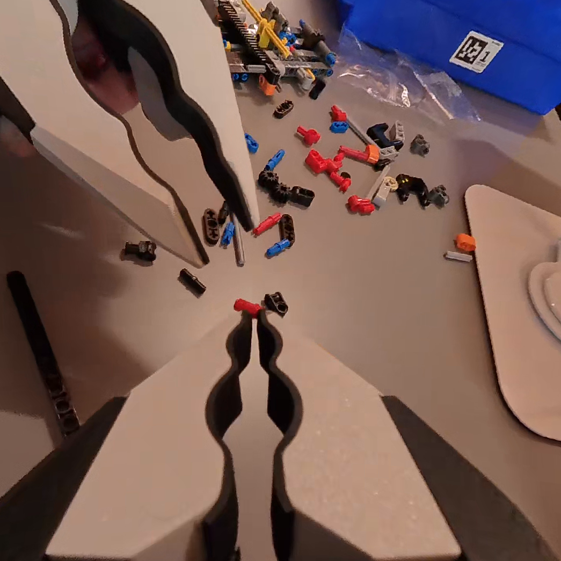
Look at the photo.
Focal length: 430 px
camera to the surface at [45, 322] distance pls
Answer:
0.190 m
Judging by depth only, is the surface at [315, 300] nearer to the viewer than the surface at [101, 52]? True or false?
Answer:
False
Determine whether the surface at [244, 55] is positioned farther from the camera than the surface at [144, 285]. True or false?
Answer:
True
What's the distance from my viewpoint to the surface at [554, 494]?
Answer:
0.245 m
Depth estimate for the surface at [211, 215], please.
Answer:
0.265 m
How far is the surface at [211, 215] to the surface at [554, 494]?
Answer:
0.261 m
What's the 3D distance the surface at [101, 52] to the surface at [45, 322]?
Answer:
0.114 m
